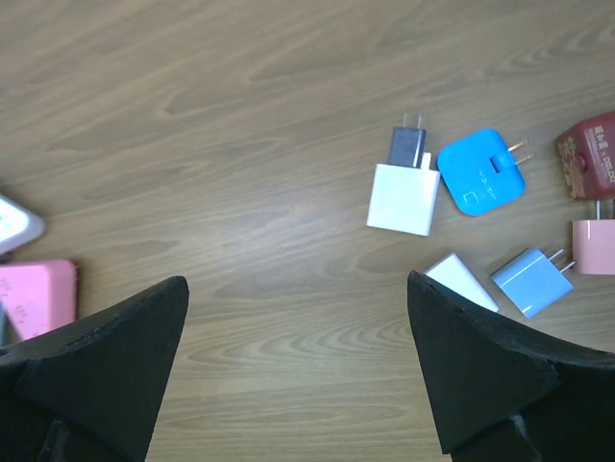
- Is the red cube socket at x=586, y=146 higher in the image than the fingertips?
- yes
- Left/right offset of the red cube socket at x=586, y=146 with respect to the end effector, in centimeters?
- 19.9 centimeters to the right
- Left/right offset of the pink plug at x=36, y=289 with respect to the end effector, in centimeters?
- 30.6 centimeters to the left
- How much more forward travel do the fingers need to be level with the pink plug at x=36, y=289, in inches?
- 5.8 inches
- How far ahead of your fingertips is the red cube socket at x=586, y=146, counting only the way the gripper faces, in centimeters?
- 13.2 centimeters
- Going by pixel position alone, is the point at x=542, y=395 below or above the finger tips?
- below
